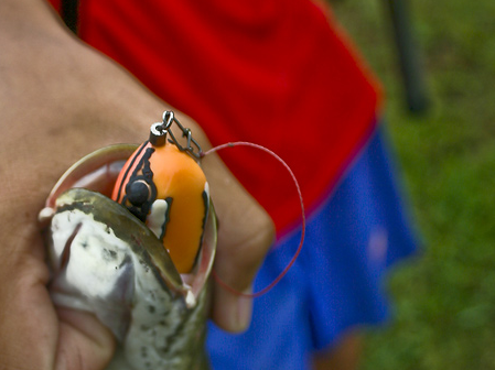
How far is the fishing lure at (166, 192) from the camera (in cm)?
26.6
